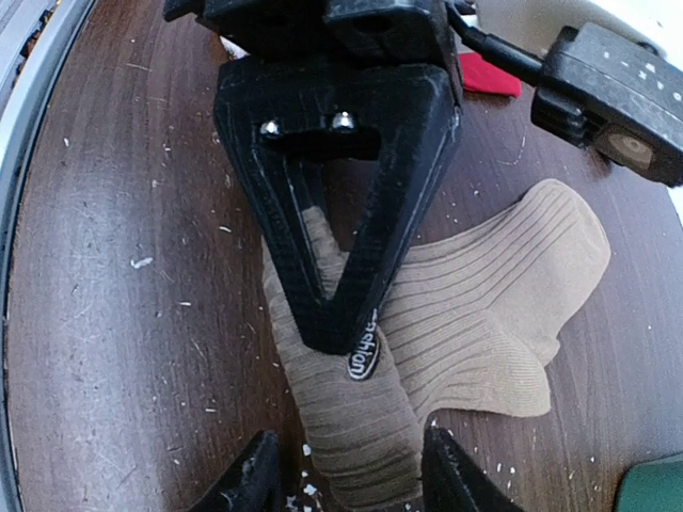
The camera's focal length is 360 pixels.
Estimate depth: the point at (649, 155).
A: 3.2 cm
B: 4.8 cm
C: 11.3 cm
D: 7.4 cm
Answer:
D
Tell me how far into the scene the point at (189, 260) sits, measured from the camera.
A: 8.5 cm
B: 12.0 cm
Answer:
B
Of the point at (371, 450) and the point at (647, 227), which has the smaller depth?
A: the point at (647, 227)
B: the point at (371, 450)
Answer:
B
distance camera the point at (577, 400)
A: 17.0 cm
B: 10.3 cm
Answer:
A
